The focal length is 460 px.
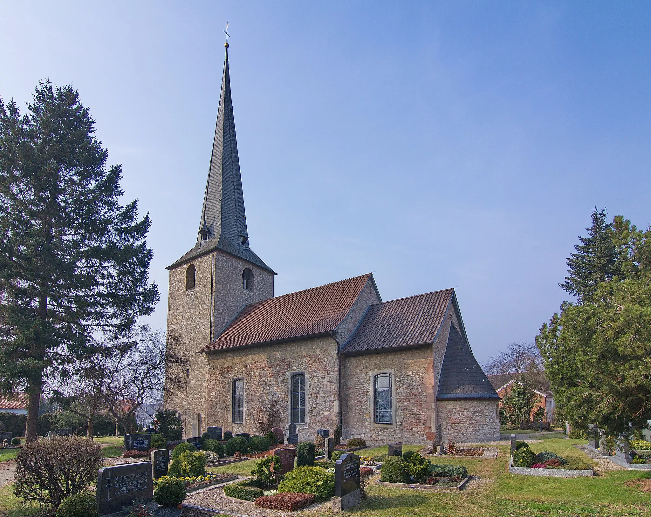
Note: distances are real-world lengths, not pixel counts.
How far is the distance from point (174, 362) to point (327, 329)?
10797mm

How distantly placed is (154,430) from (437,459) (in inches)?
573

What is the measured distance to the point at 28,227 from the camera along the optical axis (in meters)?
18.4

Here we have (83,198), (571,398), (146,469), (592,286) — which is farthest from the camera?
(592,286)

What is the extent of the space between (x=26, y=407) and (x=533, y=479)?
19.3 m

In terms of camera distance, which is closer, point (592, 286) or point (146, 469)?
point (146, 469)

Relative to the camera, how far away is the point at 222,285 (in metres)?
26.8

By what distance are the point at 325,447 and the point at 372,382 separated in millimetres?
4989

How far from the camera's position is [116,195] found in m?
21.3

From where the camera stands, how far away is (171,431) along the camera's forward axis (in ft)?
69.4

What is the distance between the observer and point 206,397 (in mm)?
24906

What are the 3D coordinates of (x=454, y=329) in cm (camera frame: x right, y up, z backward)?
(570, -313, -2033)

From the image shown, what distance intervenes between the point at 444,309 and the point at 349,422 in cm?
620

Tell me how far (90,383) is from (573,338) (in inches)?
819

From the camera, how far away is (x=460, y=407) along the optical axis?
17188 millimetres

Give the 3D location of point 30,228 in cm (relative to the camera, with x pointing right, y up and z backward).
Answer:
(-1183, 121, -1838)

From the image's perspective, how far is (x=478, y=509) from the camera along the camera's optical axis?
8.14 m

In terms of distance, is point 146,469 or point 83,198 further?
point 83,198

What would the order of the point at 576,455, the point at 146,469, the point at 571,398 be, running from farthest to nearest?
the point at 576,455, the point at 571,398, the point at 146,469

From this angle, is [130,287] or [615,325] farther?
[130,287]

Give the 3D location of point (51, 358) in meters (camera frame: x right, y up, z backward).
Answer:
(-10.60, -3.86, -17.77)

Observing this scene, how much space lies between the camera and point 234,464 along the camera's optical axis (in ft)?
47.4

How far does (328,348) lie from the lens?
2027cm
